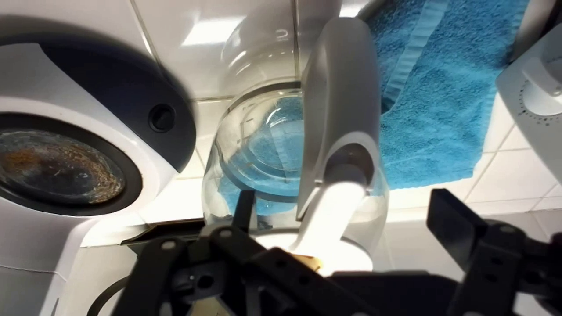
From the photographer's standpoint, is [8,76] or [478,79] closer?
[8,76]

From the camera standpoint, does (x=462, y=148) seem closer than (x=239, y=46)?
No

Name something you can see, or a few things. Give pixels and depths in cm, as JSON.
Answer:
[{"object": "stained round plate", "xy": [62, 167], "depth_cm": 26.8}]

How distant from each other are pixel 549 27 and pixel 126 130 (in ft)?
1.090

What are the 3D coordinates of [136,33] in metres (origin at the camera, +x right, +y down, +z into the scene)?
(-0.110, -0.095, 0.242)

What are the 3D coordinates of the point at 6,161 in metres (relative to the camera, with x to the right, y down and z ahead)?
(-0.222, 0.001, 0.259)

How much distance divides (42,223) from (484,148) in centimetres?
46.8

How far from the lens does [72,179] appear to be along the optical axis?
0.282 meters

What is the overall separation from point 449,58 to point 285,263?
237 mm

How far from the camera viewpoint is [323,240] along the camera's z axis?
17.9 cm

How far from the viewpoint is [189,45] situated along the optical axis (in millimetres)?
250

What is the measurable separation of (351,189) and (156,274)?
9.0cm

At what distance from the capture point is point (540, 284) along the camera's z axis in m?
0.112

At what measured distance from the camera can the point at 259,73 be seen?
0.272 metres

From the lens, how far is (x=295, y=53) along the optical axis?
25.8 cm

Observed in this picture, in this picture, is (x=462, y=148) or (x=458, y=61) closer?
(x=458, y=61)

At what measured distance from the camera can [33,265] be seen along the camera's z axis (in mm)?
294

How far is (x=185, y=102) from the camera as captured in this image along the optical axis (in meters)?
0.278
